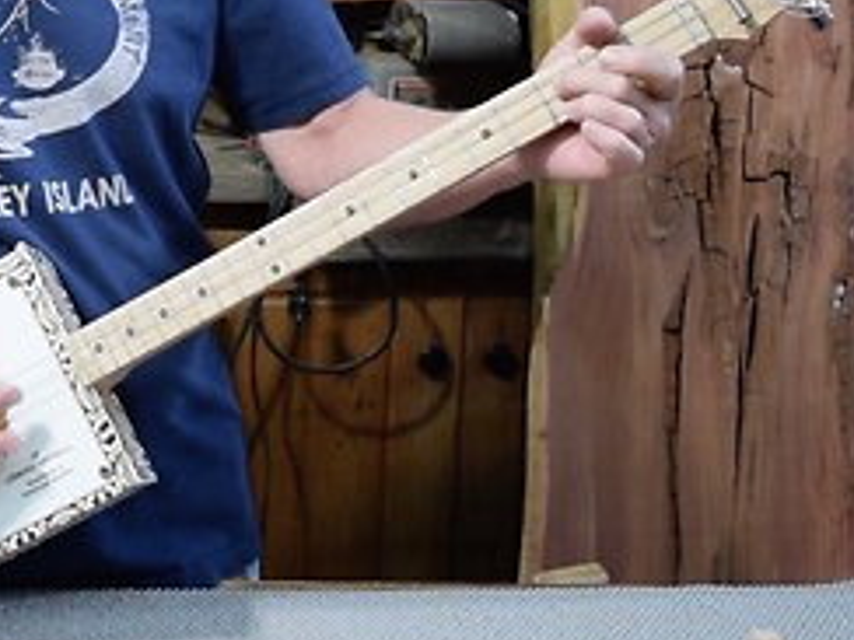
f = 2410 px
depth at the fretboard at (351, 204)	65.2 inches.
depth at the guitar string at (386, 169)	65.2 inches.
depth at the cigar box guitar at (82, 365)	65.8 inches.
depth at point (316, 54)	73.5 inches.
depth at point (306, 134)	74.1 inches.
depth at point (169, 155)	72.2 inches.
